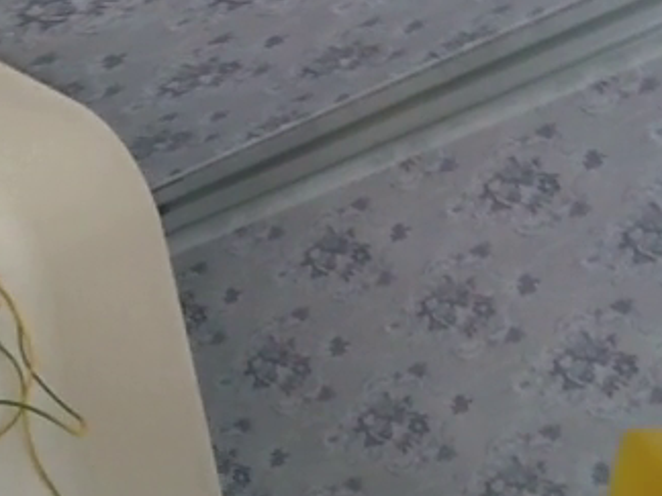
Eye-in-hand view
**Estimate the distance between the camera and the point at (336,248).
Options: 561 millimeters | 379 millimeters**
561 millimeters

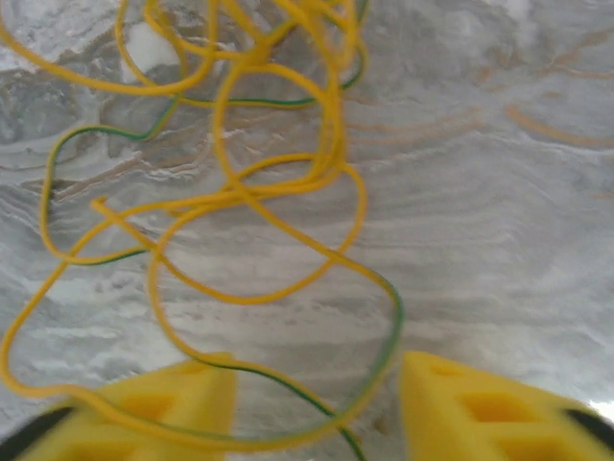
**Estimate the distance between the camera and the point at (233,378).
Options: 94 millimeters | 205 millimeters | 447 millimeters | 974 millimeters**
94 millimeters

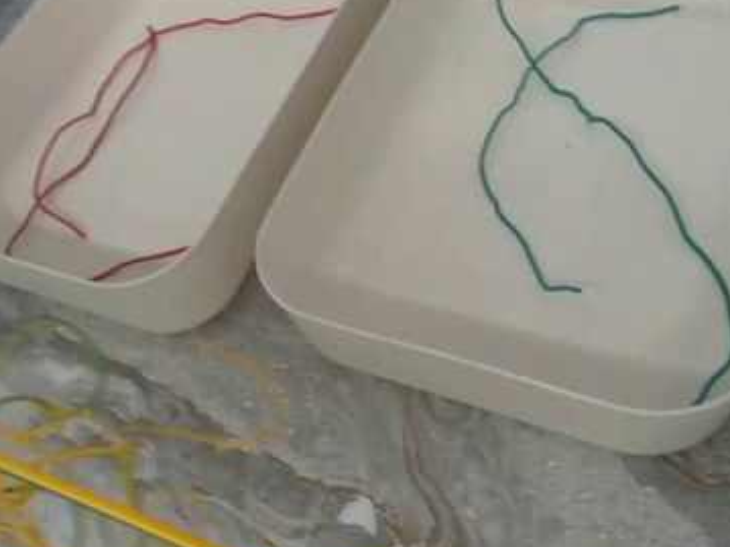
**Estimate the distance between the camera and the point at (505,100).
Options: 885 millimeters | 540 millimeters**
540 millimeters

